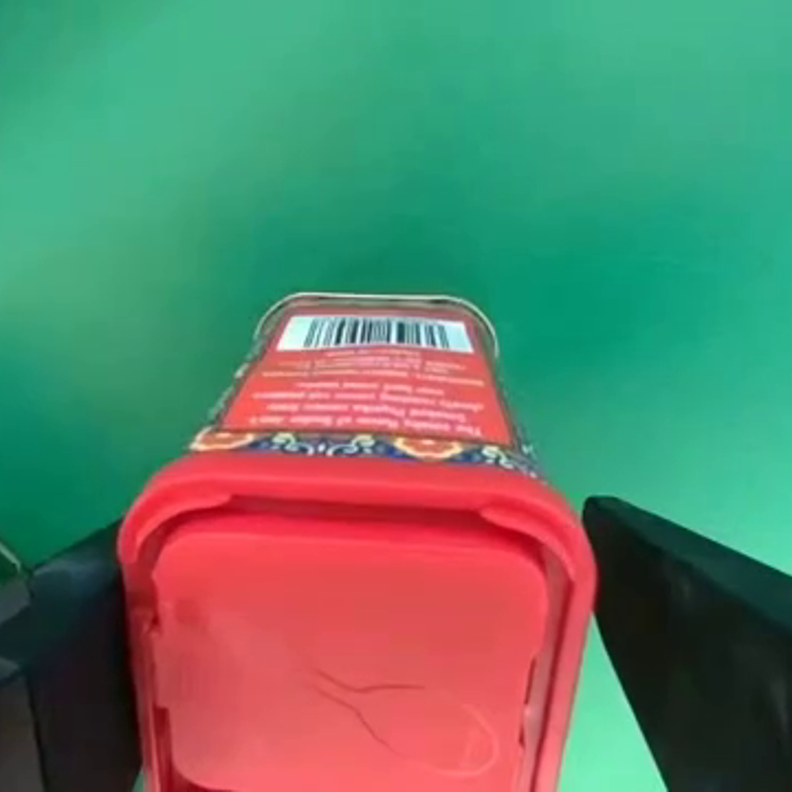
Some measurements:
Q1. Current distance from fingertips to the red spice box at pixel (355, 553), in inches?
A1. 1.1 in

